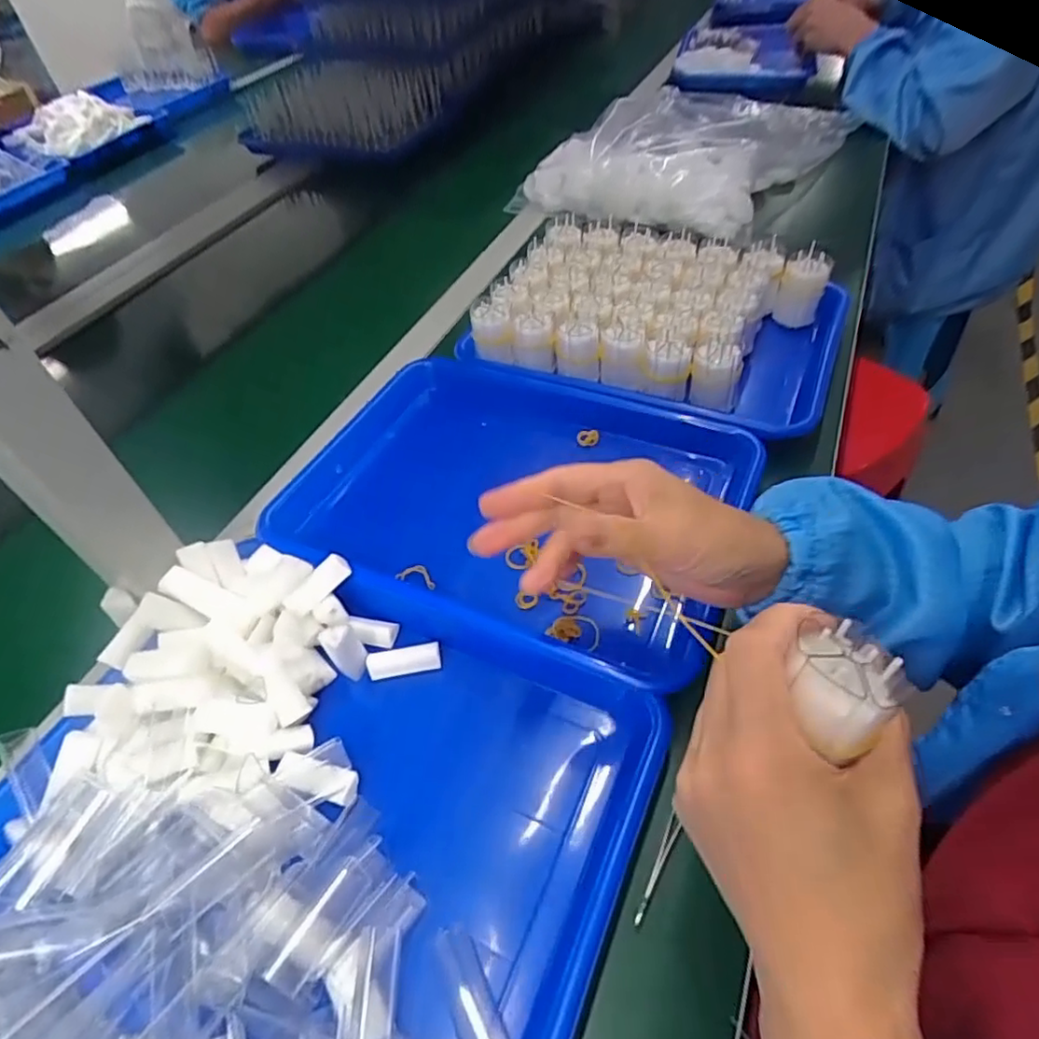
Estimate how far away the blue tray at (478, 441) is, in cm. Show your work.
Endpoints: (261, 514), (704, 663)
True size ≈ 38.5 cm
Apparent size = √((704 - 261)² + (663 - 514)²) = 467 px
Focal length ≈ 620 px
Distance = focal length · true size / apparent size = 620 · 38.5 / 467 = 51.1 cm
